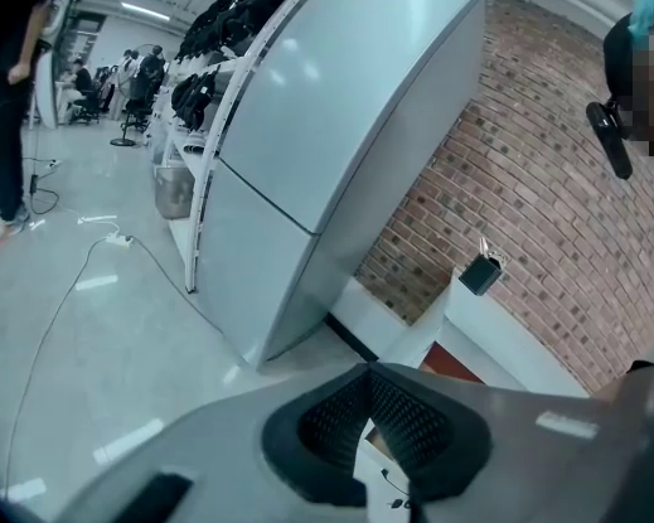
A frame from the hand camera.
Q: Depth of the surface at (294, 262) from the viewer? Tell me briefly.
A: 47.2 cm.
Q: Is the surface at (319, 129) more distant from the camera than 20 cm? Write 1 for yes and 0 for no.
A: 1
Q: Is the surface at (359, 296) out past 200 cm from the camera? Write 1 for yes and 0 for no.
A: 0
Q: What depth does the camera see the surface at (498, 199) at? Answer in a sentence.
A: It's about 60.2 cm away.
